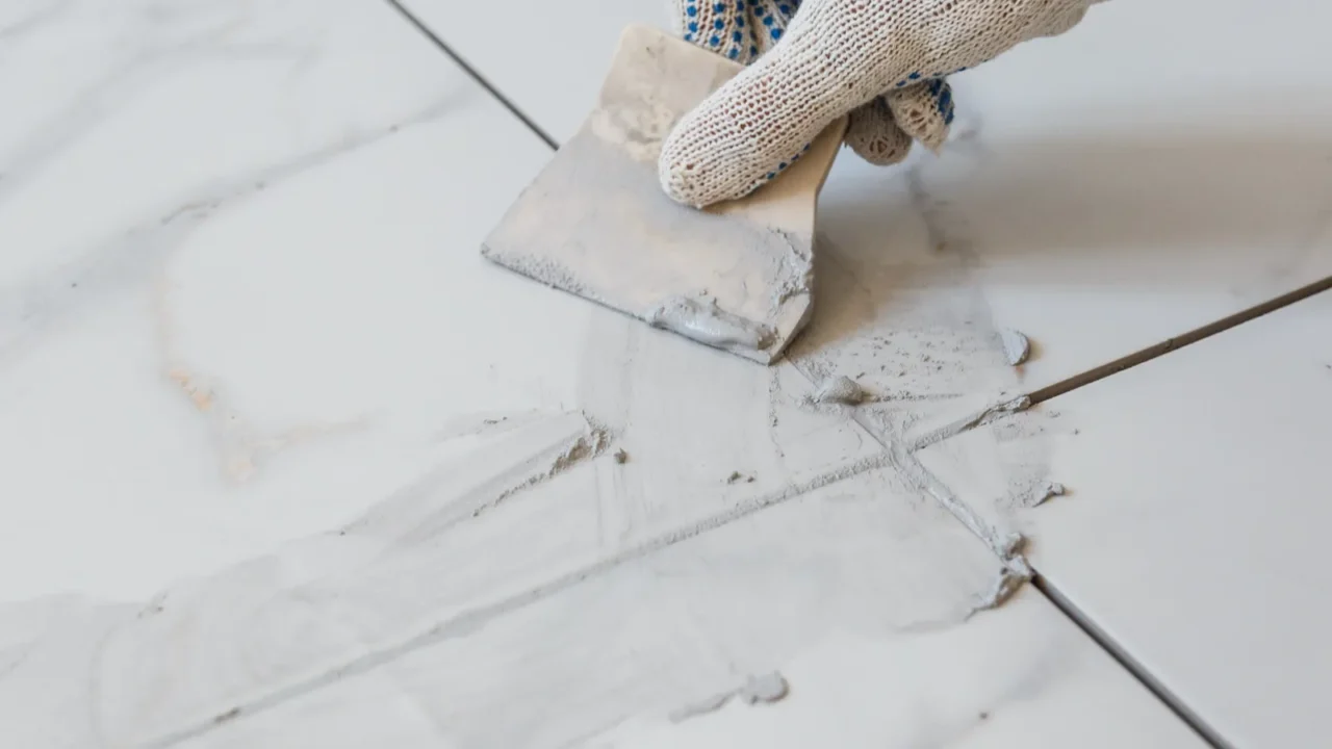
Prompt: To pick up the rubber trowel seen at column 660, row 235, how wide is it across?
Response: The rubber trowel seen at column 660, row 235: about 8.6 centimetres.

